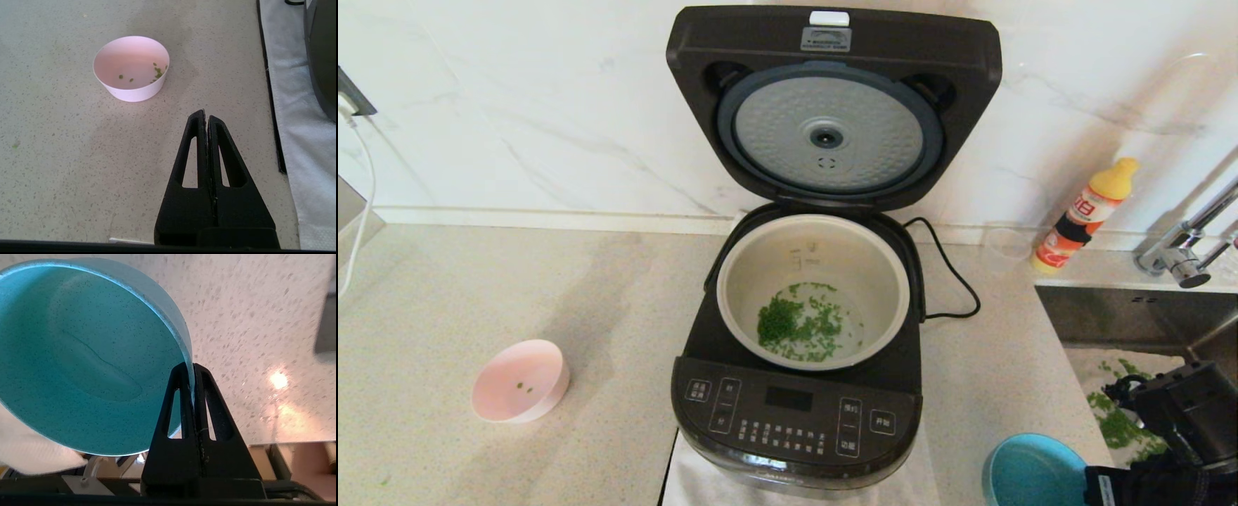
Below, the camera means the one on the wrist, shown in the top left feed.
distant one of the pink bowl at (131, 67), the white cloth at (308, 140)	the pink bowl
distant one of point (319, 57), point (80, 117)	point (80, 117)
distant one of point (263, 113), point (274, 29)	point (274, 29)
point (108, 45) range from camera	39.6cm
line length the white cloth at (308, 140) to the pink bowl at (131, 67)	30.8cm
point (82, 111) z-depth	37.4cm
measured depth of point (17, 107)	38.6cm
